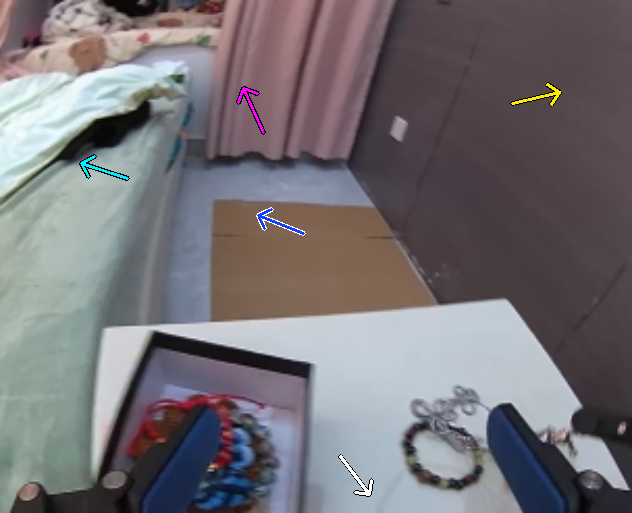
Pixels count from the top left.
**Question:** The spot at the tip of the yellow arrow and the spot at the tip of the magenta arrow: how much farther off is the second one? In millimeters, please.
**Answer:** 743

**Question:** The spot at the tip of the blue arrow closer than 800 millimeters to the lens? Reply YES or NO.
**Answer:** NO

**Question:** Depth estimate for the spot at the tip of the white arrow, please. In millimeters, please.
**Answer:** 186

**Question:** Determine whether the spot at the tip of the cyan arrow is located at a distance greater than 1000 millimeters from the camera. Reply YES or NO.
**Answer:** NO

